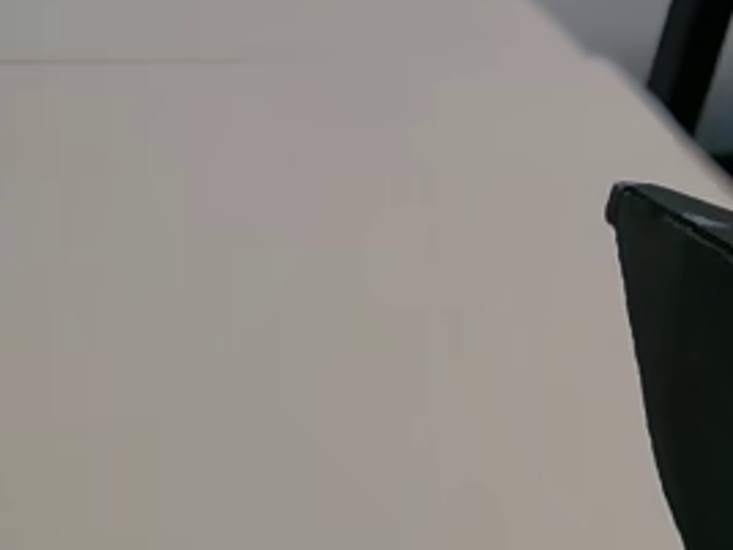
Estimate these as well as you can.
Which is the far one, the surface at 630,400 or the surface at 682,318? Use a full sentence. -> Of the surface at 630,400 and the surface at 682,318, the one with the larger depth is the surface at 630,400.
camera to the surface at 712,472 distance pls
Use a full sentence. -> The distance from the camera to the surface at 712,472 is 11.1 cm.
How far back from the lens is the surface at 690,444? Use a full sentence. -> The photo places the surface at 690,444 at a depth of 11.6 cm.
